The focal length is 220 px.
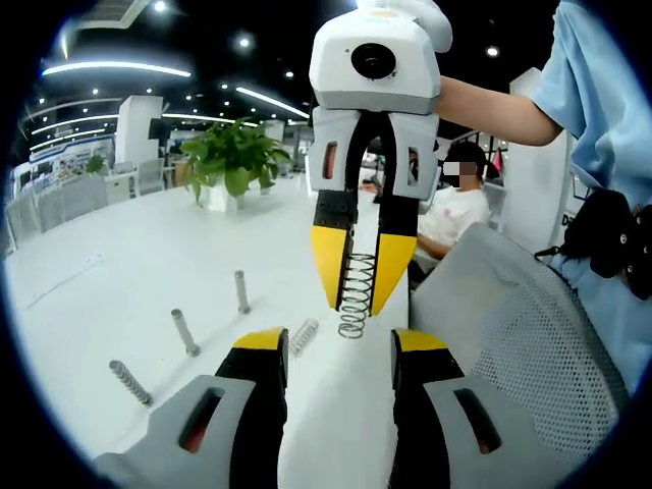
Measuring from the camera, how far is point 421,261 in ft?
2.96

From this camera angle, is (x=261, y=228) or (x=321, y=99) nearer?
(x=321, y=99)

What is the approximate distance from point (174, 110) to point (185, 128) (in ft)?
2.26

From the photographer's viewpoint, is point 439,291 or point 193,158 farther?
point 193,158

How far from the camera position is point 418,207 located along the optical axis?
11.3cm

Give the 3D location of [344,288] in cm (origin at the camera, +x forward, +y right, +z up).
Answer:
(12.2, 0.6, -3.0)

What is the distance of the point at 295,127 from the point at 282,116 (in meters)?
0.59

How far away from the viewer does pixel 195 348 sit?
16.7 centimetres

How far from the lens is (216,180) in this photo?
570mm

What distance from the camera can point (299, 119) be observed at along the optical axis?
5.50m

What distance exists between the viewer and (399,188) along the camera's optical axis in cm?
11.6

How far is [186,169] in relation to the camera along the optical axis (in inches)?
23.10

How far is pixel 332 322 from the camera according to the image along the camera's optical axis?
0.842ft

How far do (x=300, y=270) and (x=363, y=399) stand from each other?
0.803 feet

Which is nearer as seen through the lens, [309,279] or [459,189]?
[309,279]

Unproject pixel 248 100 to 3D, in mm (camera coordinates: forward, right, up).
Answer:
(4403, -2230, 3511)

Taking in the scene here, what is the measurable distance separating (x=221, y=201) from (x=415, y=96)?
2.138ft
